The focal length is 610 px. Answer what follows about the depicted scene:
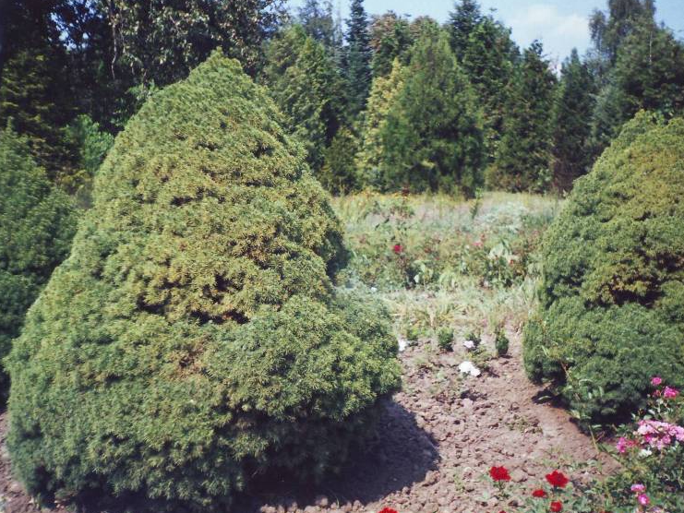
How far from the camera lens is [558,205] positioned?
931 centimetres

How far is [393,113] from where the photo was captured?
1502 centimetres

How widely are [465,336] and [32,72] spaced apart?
33.2 ft

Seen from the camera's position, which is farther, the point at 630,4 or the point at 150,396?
the point at 630,4

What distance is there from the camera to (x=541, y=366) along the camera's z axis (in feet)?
12.4

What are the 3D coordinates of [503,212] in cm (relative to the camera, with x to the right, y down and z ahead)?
(239, -65, 907)

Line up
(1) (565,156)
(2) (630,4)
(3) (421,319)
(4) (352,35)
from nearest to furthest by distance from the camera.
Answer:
(3) (421,319)
(1) (565,156)
(4) (352,35)
(2) (630,4)

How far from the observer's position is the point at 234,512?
276 cm

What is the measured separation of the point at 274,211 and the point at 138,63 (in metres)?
8.66

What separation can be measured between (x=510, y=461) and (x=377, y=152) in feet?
52.3

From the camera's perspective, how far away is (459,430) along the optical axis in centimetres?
371

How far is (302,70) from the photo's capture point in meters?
19.4

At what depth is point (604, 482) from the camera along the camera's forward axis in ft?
9.37

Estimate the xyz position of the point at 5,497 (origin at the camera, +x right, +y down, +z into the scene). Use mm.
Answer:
(-1616, 1158, 2932)

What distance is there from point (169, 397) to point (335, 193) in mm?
15245

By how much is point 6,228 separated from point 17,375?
1.18 m

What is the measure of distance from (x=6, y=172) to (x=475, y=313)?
373cm

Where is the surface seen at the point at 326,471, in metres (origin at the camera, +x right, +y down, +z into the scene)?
(-0.08, 1.05, 2.99)

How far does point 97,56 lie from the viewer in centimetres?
1123

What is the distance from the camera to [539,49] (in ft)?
60.2

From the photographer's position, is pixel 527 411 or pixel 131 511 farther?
pixel 527 411

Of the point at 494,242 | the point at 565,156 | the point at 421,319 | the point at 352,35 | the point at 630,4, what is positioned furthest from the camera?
the point at 630,4

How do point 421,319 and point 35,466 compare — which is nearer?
point 35,466
